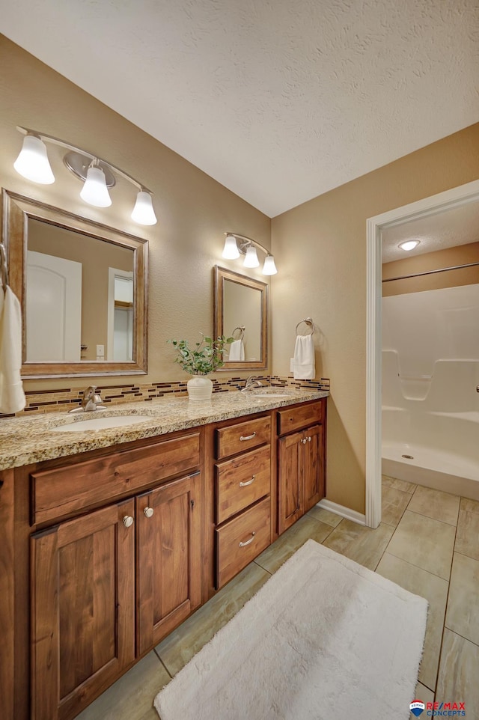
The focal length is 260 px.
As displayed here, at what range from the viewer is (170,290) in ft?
5.50

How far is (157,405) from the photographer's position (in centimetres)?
142

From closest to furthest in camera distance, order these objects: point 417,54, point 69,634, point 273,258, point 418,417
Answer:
point 69,634 → point 417,54 → point 273,258 → point 418,417

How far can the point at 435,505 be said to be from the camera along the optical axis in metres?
2.00

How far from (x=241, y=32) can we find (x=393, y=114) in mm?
882

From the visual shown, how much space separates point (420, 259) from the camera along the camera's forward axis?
3004 mm

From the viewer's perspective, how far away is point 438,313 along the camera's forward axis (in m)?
2.86

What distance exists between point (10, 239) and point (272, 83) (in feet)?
4.62

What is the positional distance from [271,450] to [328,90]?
1.88 m

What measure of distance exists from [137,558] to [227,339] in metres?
1.35

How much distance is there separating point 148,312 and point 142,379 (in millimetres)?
393

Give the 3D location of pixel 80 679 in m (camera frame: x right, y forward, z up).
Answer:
(-0.48, 0.80, -0.97)

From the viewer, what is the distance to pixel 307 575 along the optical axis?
1381mm

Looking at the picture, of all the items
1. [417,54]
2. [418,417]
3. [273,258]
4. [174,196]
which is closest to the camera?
[417,54]

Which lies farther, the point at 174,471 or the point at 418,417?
the point at 418,417

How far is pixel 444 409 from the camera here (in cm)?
276

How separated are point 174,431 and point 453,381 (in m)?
3.02

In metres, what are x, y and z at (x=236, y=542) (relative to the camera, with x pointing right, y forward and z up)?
(-0.01, 1.29, -0.89)

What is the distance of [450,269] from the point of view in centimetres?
267

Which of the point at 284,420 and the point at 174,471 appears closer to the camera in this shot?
the point at 174,471

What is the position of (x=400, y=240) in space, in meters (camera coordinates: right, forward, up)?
(1.63, 2.68, 1.21)

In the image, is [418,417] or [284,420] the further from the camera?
[418,417]

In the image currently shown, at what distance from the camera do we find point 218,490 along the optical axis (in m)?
1.19
